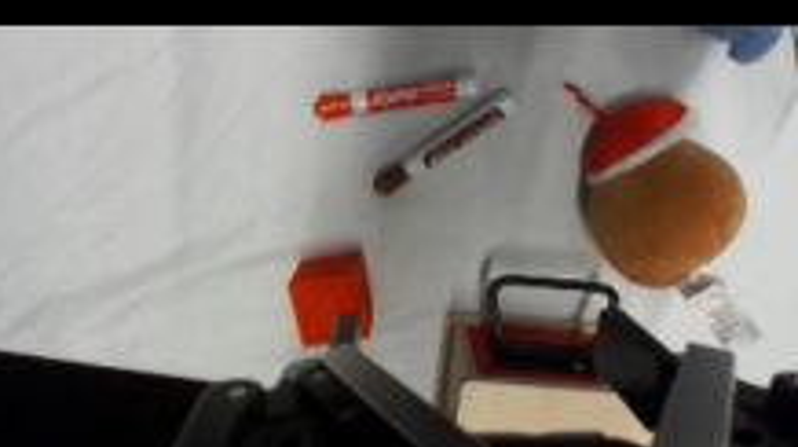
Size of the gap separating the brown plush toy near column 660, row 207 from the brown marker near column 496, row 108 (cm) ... 4.2 cm
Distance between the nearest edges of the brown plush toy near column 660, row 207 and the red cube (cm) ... 17.6 cm
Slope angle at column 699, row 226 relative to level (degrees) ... 8 degrees
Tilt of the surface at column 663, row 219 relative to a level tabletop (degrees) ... 30 degrees
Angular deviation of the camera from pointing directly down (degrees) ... 15 degrees
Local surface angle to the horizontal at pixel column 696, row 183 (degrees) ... 31 degrees
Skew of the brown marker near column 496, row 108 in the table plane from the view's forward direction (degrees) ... 59 degrees
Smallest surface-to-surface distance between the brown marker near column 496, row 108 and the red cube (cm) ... 5.4 cm
